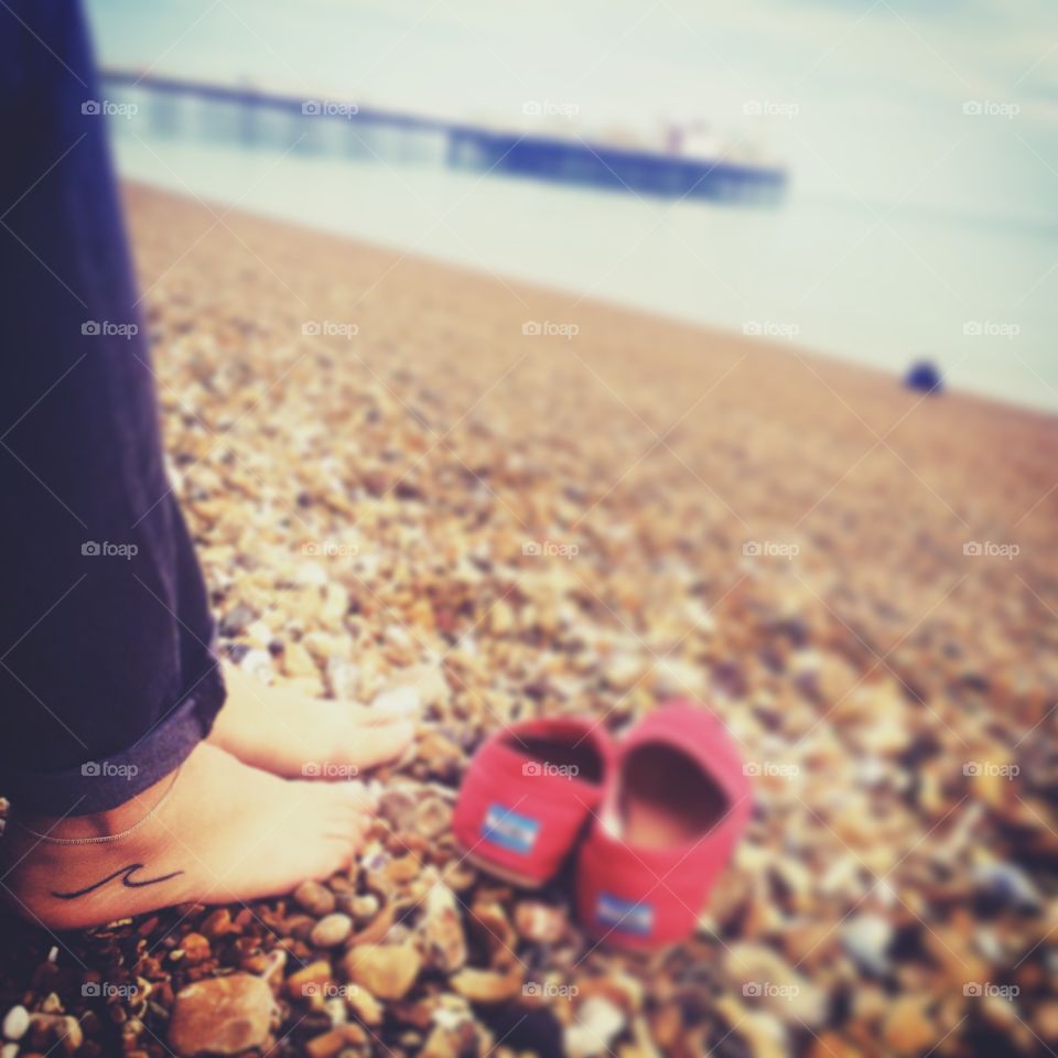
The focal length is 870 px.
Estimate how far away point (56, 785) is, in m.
0.429
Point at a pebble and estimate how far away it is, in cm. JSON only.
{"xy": [443, 930], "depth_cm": 50.7}
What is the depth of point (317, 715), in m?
0.580
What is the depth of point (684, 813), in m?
0.585
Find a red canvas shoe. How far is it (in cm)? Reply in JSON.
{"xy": [662, 828], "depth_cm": 58.6}
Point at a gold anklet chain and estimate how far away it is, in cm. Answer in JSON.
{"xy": [105, 837], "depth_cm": 45.7}
